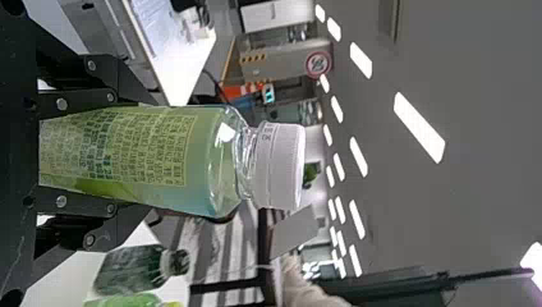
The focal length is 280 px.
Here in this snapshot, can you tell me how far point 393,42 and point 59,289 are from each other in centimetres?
431.6

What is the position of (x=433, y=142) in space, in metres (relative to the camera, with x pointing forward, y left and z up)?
(3.281, -1.940, 0.118)

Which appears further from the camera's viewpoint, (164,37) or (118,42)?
(118,42)

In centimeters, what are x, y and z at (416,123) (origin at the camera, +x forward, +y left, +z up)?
(357.1, -187.6, 37.7)

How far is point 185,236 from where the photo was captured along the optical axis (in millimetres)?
2504

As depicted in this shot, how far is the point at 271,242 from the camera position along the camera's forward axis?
1271 mm

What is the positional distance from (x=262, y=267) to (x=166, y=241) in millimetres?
1294

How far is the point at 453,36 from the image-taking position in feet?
8.573

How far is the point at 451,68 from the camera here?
2.729 meters

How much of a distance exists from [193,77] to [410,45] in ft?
9.959

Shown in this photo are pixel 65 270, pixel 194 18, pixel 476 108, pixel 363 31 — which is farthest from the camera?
pixel 363 31

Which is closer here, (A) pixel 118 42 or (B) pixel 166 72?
(B) pixel 166 72

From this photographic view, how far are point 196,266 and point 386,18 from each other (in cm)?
388.8

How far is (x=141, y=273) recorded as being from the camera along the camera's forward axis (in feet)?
1.257

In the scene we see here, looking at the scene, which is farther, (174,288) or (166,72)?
(166,72)

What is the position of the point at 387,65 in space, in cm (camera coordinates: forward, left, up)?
(409.3, -173.2, 128.9)

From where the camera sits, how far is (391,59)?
3.928 metres

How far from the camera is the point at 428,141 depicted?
3368 millimetres

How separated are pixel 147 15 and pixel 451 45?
2827mm

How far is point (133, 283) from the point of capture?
1.247ft

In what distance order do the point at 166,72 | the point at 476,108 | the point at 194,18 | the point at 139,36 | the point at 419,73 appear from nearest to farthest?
the point at 139,36
the point at 166,72
the point at 194,18
the point at 476,108
the point at 419,73

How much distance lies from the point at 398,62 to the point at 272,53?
14.427ft

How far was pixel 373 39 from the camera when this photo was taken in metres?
4.432
